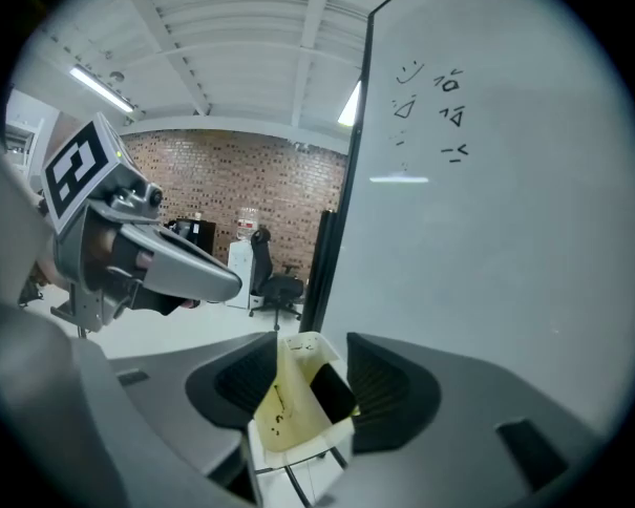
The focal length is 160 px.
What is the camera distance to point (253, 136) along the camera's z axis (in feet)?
6.483

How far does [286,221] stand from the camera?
89.24 inches

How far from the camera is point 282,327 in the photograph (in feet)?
5.688

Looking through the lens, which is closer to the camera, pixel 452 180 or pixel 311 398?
pixel 452 180

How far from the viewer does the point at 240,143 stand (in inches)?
76.84

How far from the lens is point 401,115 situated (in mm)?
124

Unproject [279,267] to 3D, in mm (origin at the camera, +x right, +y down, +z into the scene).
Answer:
(-567, 198, 2335)

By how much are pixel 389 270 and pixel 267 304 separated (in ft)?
6.957

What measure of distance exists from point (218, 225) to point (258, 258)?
86.4 centimetres

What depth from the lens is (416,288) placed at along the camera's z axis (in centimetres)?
10.9

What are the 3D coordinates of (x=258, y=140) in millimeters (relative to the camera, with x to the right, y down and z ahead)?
(-881, -1719, 2002)

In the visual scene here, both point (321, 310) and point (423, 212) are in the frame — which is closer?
point (423, 212)

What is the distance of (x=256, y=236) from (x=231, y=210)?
67.4cm

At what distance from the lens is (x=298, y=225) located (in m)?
2.313

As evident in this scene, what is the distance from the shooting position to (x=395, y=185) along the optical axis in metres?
0.134

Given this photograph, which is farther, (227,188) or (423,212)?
(227,188)

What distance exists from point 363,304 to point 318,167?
2.516 m

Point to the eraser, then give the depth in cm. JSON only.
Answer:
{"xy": [333, 393], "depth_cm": 13.0}
